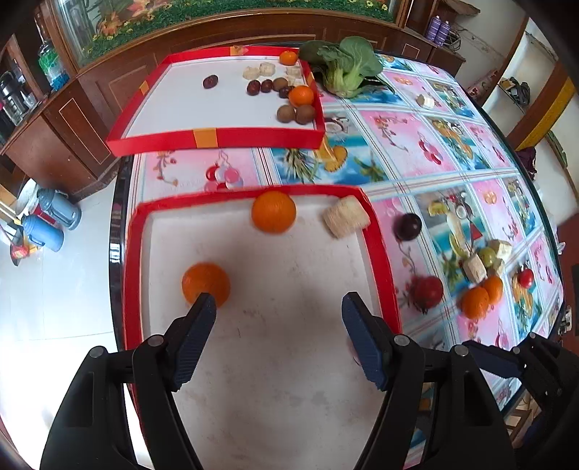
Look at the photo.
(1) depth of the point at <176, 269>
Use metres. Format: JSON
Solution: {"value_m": 0.175}
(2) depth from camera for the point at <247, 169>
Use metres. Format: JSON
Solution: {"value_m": 0.226}
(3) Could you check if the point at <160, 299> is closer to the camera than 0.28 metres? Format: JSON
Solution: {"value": true}
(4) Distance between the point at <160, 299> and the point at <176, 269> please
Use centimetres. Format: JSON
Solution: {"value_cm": 3.0}
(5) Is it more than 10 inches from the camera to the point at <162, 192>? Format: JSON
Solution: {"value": false}
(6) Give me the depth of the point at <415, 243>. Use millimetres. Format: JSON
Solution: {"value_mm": 203}
